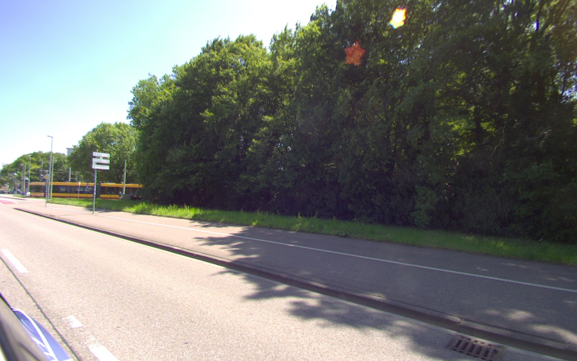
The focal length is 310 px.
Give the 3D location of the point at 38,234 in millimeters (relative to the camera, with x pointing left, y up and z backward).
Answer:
(9508, -1987, -11659)

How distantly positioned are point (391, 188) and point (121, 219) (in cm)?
1552

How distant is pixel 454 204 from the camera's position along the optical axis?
13633 mm

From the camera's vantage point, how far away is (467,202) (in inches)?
497

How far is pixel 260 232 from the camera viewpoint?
11.6 m

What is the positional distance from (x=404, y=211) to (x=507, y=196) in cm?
393

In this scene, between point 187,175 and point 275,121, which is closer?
point 275,121

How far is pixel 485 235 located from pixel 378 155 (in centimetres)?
500

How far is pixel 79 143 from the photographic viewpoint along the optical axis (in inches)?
3076

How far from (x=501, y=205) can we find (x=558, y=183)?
195cm

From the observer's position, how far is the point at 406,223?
14.7 metres

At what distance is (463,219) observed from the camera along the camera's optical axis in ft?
43.3

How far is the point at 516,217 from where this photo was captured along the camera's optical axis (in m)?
11.4

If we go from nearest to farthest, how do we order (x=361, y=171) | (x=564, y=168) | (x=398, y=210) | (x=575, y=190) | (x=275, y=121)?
(x=575, y=190) → (x=564, y=168) → (x=398, y=210) → (x=361, y=171) → (x=275, y=121)

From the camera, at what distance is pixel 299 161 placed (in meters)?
19.9

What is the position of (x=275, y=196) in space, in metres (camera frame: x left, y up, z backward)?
(0.97, -1.22, -23.70)

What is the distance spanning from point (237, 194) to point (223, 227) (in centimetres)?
1096

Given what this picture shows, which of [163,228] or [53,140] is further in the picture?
[53,140]

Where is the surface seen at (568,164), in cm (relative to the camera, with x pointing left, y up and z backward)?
(-942, 52, -1049)

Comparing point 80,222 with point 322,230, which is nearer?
point 322,230

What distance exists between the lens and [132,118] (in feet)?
135

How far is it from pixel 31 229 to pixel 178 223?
19.5 ft

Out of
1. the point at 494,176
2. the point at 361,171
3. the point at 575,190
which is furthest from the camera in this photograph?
the point at 361,171
